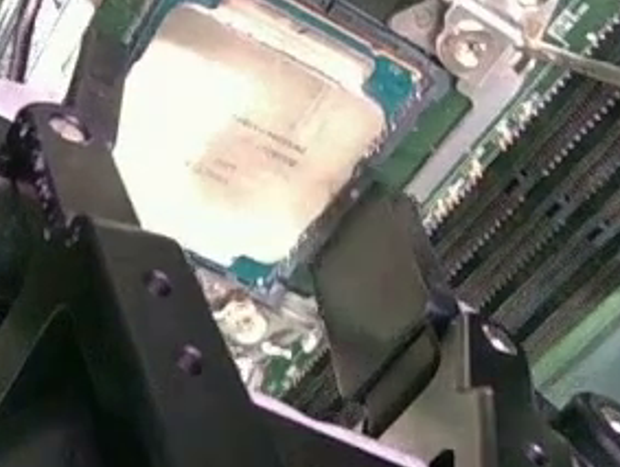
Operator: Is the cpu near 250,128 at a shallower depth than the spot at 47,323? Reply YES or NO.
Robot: NO
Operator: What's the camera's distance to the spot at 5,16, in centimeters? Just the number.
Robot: 14.3
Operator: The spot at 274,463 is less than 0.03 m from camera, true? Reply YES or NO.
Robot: NO
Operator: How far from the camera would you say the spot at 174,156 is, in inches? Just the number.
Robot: 6.1
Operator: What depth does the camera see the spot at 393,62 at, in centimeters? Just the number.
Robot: 15.1
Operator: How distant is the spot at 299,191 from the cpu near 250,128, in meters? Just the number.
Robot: 0.016
